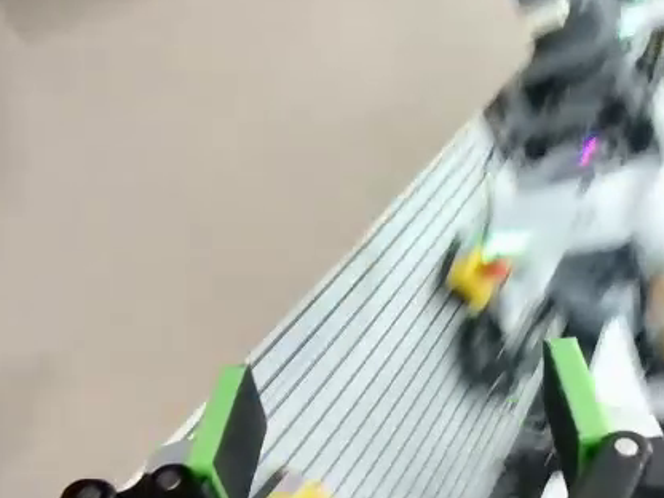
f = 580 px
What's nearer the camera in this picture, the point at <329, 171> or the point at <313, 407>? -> The point at <329, 171>
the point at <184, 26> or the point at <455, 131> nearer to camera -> The point at <184, 26>
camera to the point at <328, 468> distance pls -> 28.2 inches
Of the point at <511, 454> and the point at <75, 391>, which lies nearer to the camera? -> The point at <75, 391>
